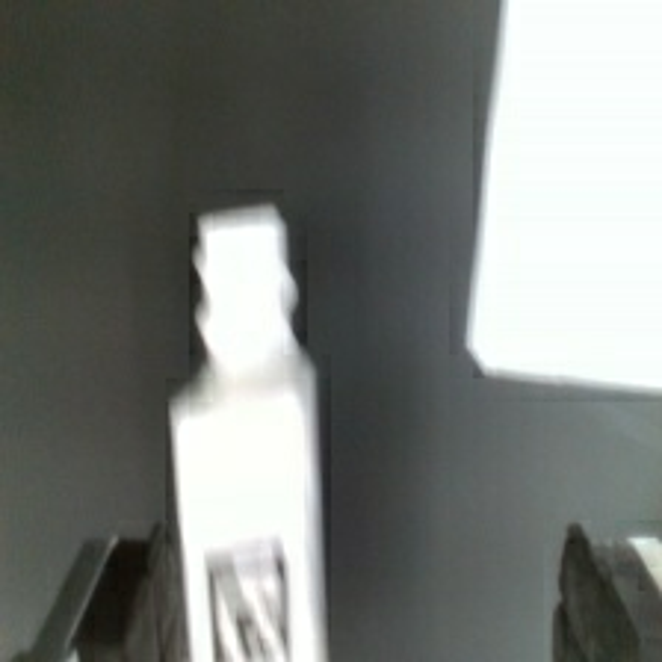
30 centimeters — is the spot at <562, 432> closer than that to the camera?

yep

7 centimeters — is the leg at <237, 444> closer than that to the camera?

nope

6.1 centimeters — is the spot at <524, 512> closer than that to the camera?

nope

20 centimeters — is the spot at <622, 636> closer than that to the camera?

yep

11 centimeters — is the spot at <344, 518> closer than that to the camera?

nope

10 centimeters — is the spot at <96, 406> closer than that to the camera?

nope

